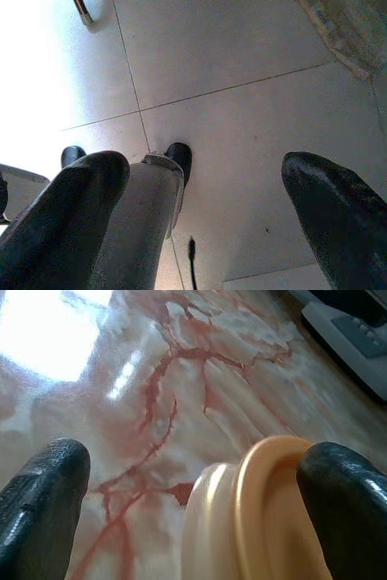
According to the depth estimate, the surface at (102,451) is 158 mm from the camera.
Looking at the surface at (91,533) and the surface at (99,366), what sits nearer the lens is the surface at (91,533).
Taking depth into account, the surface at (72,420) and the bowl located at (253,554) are 108 mm apart.
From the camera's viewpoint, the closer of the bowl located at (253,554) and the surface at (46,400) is the bowl located at (253,554).
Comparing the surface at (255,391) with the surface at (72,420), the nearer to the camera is the surface at (72,420).
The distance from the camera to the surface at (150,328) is 268 mm.
